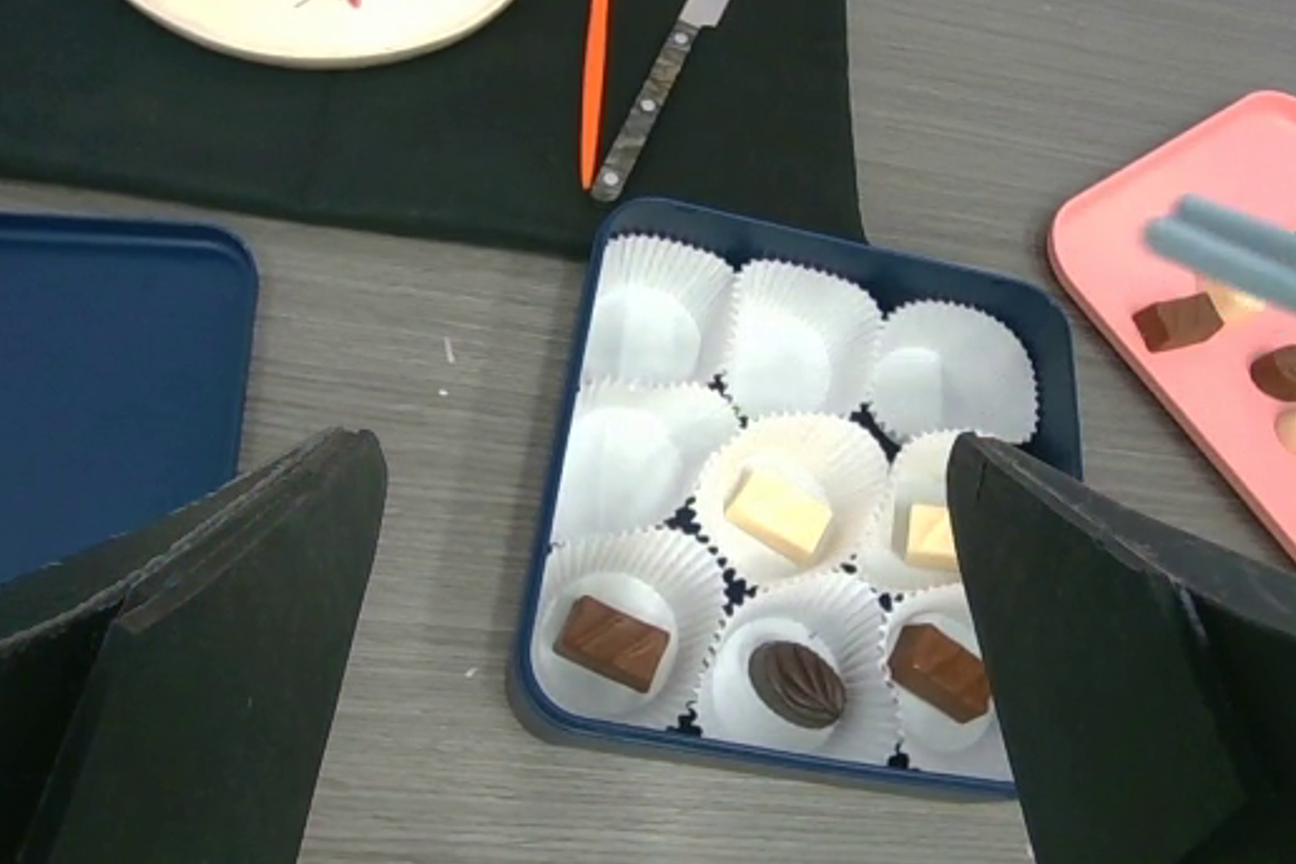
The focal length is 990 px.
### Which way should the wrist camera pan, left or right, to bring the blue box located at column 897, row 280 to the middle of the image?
right

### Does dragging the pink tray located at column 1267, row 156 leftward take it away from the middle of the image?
no

